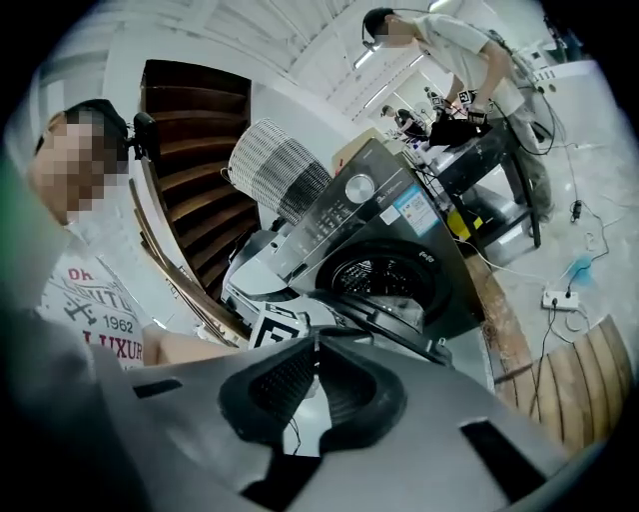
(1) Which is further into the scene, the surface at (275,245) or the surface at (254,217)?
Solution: The surface at (254,217).
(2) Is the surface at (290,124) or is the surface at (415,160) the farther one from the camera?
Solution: The surface at (290,124).
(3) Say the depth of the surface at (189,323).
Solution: About 276.6 cm.
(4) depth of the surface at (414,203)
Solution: About 29.5 cm.
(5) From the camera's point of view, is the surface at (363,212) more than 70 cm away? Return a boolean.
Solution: False
